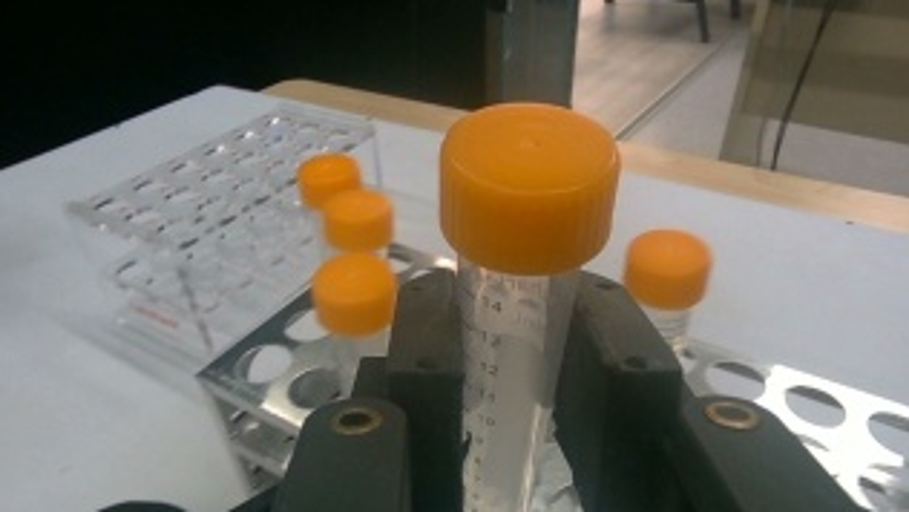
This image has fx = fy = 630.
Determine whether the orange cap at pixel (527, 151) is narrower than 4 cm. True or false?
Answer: True.
